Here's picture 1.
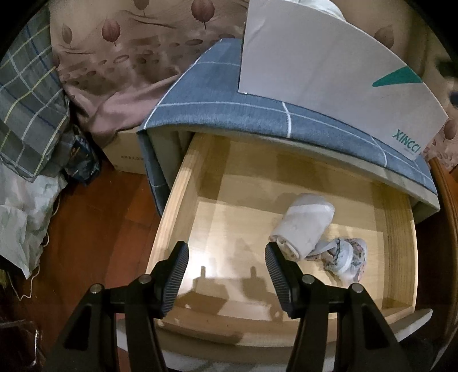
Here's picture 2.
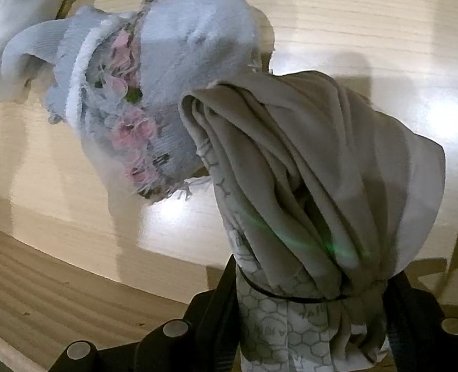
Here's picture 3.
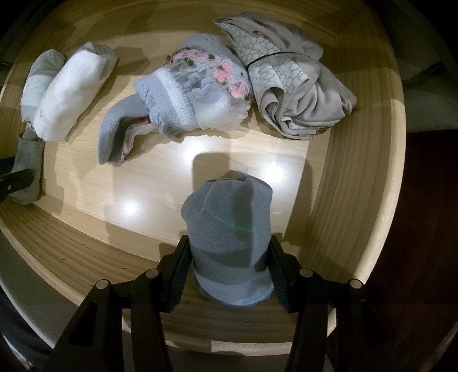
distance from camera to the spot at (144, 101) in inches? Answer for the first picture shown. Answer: approx. 17.6 inches
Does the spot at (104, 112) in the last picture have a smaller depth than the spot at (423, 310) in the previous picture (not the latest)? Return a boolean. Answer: false
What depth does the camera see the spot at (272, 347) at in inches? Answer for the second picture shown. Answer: approx. 3.5 inches
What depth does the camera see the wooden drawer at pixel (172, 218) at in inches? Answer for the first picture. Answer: approx. 6.7 inches
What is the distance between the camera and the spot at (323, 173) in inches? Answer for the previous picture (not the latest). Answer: approx. 3.0 inches
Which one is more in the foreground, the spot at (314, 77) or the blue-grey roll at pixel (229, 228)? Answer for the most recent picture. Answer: the blue-grey roll at pixel (229, 228)
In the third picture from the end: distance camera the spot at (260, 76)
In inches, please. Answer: approx. 5.7 inches
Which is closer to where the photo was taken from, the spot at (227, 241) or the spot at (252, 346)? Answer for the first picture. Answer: the spot at (252, 346)
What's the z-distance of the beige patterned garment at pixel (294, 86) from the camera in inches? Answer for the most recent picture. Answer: approx. 4.6 inches
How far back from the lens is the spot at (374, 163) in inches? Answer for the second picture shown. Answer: approx. 3.1 inches
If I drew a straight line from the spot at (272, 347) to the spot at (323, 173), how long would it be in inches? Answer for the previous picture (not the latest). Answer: approx. 2.1 inches
